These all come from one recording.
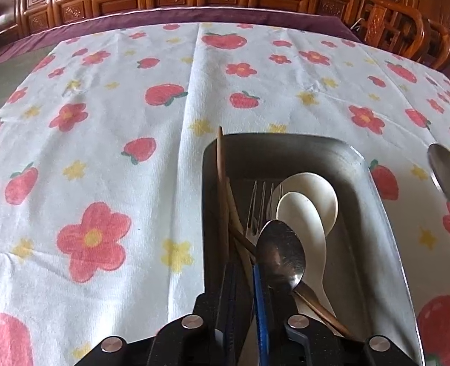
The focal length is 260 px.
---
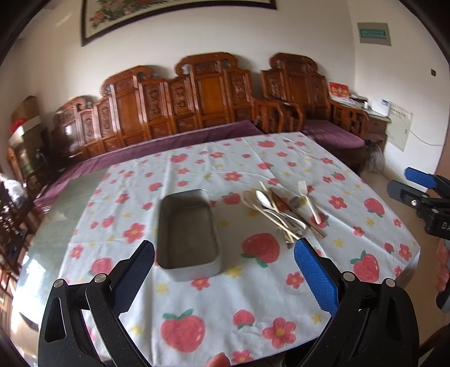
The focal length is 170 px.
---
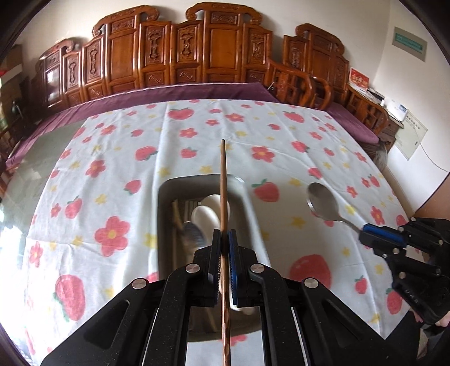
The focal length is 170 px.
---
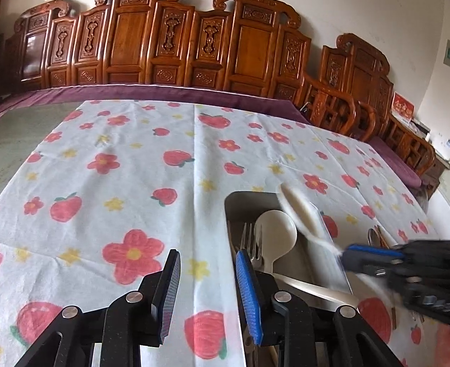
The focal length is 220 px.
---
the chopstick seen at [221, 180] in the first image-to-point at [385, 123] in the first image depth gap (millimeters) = 141
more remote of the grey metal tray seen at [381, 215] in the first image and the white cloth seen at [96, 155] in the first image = white cloth
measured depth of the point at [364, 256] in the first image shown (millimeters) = 172
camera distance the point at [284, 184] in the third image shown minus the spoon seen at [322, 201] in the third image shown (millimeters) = 163
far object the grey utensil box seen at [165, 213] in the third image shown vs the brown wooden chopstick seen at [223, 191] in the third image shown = grey utensil box
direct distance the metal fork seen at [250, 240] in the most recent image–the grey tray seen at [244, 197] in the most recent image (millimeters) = 51
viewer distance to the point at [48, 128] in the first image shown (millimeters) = 271
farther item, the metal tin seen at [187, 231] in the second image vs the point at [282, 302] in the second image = metal tin seen at [187, 231] in the second image
